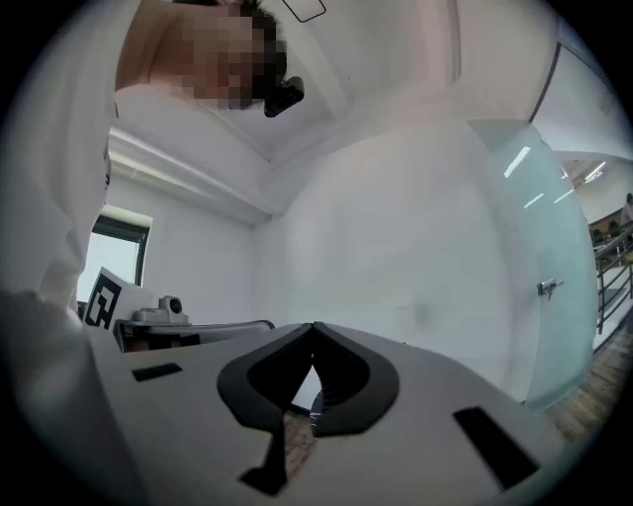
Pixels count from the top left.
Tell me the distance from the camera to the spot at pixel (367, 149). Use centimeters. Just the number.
116.6
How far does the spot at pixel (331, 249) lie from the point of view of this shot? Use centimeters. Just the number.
119.2
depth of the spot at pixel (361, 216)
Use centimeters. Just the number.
110.8
